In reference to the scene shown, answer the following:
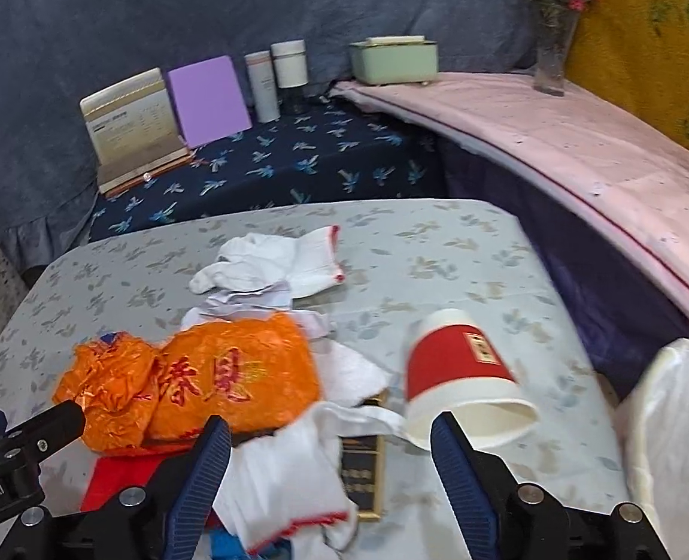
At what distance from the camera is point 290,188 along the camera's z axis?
64.7cm

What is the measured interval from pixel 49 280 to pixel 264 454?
0.48 meters

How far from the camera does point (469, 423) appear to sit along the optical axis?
0.692 feet

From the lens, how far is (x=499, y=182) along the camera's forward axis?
67.1 cm

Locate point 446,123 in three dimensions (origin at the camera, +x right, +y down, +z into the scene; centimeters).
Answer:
(17.2, -26.8, 57.4)

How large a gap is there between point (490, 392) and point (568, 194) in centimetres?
33.4

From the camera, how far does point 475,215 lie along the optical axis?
0.41m

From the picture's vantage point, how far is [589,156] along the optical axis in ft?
1.56

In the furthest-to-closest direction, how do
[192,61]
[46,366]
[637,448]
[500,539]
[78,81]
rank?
[192,61] → [78,81] → [46,366] → [637,448] → [500,539]

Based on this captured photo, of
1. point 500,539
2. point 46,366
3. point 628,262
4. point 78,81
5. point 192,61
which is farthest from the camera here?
point 192,61

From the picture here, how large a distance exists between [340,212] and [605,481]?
1.211 ft

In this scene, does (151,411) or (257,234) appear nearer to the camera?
(151,411)

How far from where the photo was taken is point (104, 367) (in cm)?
20.9

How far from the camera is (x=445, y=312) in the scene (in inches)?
9.66

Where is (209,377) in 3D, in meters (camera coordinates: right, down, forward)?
(-0.084, 0.059, 0.213)

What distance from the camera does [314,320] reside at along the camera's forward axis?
24.2cm

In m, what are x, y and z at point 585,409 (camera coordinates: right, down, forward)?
(0.171, 0.084, 0.209)

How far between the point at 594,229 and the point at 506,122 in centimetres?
30.9

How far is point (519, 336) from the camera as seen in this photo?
266mm

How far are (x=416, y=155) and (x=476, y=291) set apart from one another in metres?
0.51

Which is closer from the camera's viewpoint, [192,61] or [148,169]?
[148,169]

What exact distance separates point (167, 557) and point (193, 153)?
2.767 feet

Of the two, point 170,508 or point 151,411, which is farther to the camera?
point 151,411
